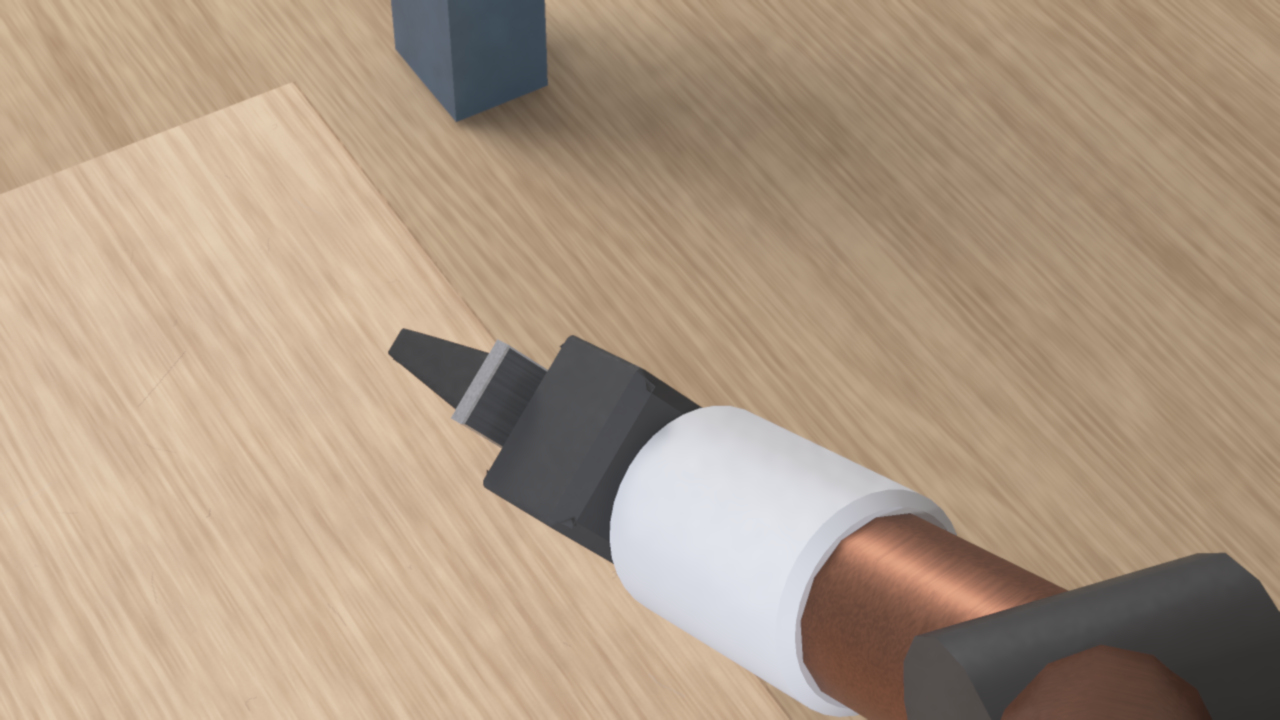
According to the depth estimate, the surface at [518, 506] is 59.0 cm from the camera.
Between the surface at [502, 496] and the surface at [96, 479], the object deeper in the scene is the surface at [96, 479].
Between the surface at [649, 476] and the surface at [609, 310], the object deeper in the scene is the surface at [609, 310].
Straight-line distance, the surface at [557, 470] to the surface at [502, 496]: 1.8 cm.
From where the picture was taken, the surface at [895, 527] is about 53.0 cm away.
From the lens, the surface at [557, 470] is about 58.5 cm away.
